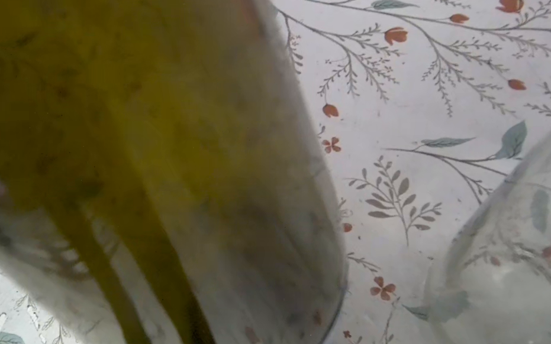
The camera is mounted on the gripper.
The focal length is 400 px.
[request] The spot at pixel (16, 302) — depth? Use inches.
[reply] 9.6 inches
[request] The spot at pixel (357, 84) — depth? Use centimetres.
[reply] 31.2 centimetres
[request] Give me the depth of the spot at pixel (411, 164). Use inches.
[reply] 11.1 inches
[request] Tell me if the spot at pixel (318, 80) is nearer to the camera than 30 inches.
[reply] yes
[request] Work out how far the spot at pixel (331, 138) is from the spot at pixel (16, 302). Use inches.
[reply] 9.7 inches
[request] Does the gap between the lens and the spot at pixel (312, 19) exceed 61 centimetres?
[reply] no
